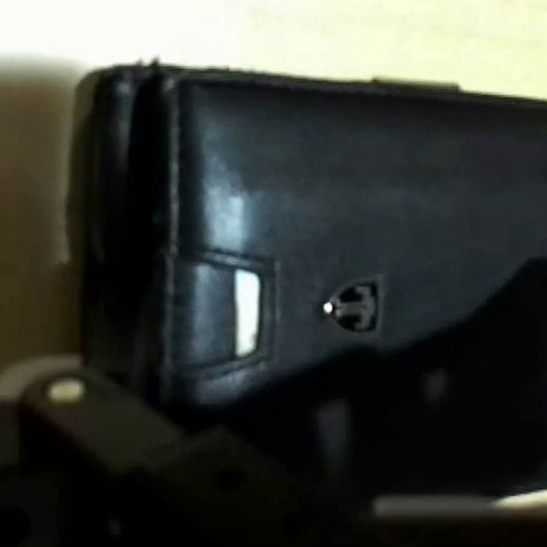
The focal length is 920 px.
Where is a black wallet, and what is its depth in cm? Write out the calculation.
Pixel: (349, 233)
Edges: (325, 481), (355, 82)
Apparent span = √((355 − 325)² + (481 − 82)²) = 400 px
Physical span ≈ 7.4 cm
Distance from the camera = focal length × physical span / apparent span = 920 × 7.4 / 400 = 17.0 cm
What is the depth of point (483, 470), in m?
0.190
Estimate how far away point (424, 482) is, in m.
0.183
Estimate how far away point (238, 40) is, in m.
0.173
